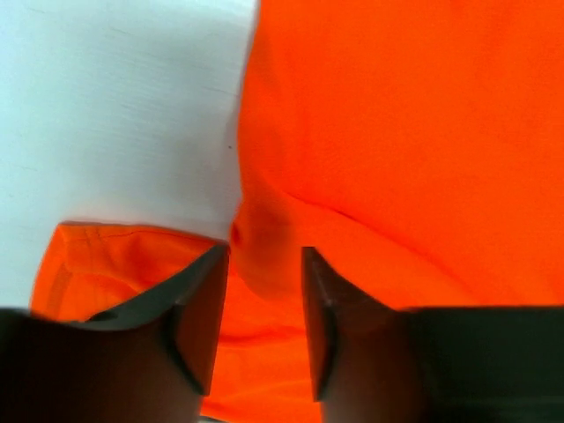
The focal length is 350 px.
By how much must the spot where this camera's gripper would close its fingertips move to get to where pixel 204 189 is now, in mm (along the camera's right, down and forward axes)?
(-37, -32, 59)

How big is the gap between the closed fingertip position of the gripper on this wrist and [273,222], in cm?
6.7

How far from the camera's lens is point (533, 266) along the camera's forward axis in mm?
271

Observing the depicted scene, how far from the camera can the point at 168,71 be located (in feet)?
0.553

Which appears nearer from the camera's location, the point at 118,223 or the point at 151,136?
the point at 151,136

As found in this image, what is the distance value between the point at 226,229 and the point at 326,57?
4.68 inches

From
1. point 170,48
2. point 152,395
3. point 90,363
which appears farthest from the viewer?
point 170,48

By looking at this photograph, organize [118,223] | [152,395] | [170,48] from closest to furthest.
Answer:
[152,395] < [170,48] < [118,223]

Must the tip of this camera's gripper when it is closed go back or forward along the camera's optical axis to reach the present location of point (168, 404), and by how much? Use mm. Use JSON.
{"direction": "back", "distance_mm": 60}

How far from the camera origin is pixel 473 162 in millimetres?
215

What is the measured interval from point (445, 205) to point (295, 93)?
0.129 m

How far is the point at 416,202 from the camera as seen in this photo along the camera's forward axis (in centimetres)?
22.7

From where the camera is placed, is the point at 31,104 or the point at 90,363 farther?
the point at 31,104

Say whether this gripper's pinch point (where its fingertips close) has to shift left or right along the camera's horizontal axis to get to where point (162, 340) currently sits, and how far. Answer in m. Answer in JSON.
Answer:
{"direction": "left", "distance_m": 0.022}

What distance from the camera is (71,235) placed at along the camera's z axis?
21.1cm

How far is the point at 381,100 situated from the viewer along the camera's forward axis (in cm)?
18.5

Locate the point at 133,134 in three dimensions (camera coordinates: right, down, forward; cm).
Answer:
(-7.6, -4.3, 18.5)

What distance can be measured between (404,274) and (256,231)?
12.0 centimetres

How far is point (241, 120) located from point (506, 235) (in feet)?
0.682

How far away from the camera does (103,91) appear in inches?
6.72

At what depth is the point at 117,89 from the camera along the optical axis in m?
0.171

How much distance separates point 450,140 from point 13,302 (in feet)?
1.029

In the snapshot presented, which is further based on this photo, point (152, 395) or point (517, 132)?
point (517, 132)

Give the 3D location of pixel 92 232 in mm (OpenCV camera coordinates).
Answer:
(-114, 11, 213)

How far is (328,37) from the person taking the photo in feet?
0.549

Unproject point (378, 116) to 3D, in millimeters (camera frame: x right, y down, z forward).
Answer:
(57, -54, 190)

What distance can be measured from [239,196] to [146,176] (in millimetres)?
55
